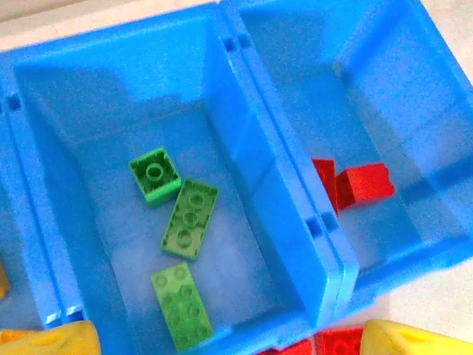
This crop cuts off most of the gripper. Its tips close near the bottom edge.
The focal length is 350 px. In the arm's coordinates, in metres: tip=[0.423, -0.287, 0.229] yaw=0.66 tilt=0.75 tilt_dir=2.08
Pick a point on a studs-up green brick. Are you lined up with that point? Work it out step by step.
Studs-up green brick: at (177, 294)
Going straight down, the gripper lands at: (198, 324)
Error right in the picture ~ -0.017 m
Error up in the picture ~ 0.022 m
Picture right, in the arm's axes = (cos(yaw), sin(yaw)) = (cos(0.66), sin(0.66)) = (0.790, 0.613)
Picture up, in the arm's axes = (-sin(yaw), cos(yaw)) = (-0.613, 0.790)
Move = error right * picture right + error up * picture up = -0.017 * (0.790, 0.613) + 0.022 * (-0.613, 0.790) = (-0.027, 0.007) m
Target = tip + move = (0.423, -0.287) + (-0.027, 0.007) = (0.396, -0.280) m
Distance to move = sqrt((-0.027)**2 + 0.007**2) = 0.028 m
Lined up (within 0.02 m)? 0.028 >= 0.02, so no
